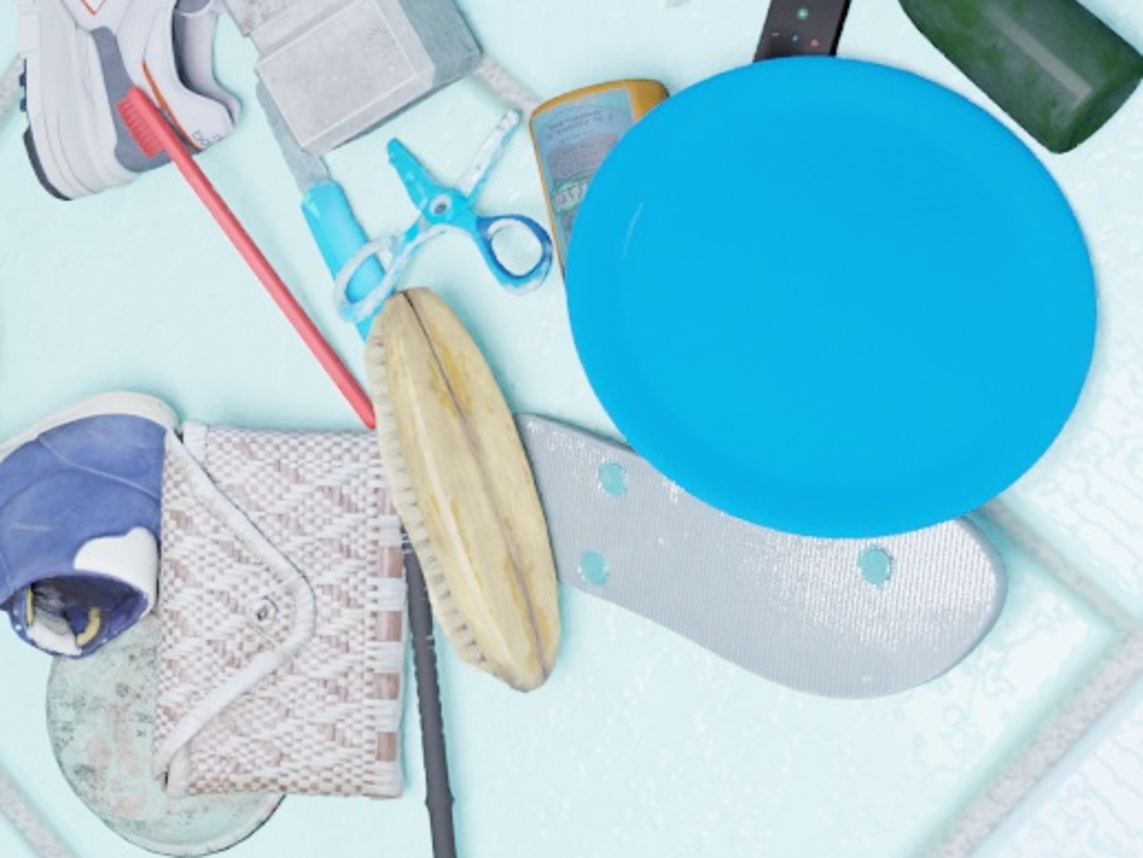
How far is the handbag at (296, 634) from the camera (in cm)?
99.3
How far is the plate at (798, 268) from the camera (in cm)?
88.0
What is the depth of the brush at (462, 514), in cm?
95.1
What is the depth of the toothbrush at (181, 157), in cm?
102.8
